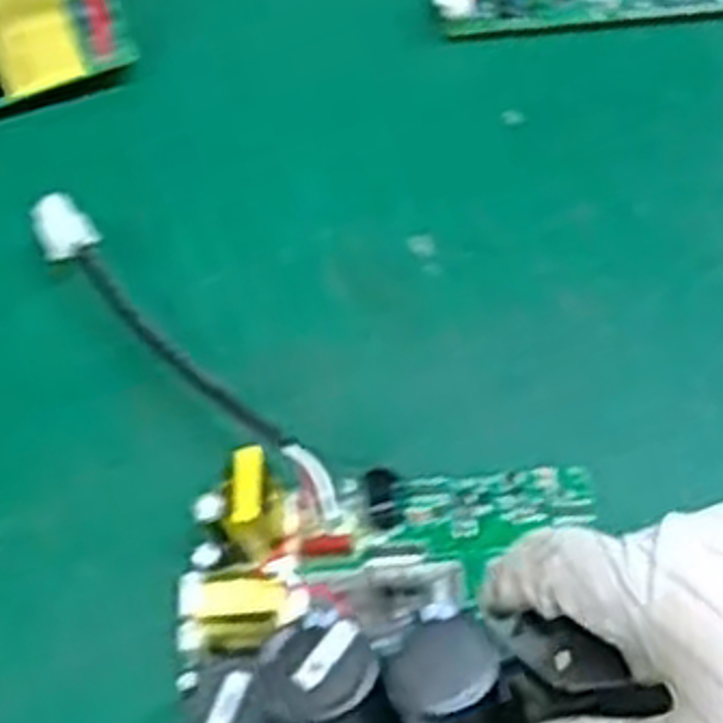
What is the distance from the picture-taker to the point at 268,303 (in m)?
0.48

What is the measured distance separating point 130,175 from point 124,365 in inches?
3.12

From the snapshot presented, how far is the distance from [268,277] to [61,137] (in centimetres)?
10.4

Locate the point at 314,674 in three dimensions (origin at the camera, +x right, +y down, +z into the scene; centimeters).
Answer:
(-1.2, 7.8, 36.2)

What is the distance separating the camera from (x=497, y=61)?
0.53 metres

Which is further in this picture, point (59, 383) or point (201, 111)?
point (201, 111)

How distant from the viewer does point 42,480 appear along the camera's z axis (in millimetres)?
465

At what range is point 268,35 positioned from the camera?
548 mm

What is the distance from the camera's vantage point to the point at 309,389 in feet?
1.51

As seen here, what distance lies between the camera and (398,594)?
429mm

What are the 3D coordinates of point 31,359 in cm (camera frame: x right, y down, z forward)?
(-11.0, -0.1, 48.7)

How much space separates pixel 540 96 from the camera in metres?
0.52

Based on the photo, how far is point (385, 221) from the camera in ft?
1.64

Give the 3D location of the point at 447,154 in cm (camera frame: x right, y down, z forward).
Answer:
(3.1, -7.4, 51.1)

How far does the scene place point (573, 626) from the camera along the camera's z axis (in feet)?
1.15

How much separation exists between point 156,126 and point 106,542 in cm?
16.4

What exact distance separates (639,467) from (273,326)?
0.423ft

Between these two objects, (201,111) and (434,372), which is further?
(201,111)

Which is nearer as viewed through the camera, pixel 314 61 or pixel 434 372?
pixel 434 372

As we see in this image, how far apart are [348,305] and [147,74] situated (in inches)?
5.35

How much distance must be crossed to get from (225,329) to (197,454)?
4.3 centimetres
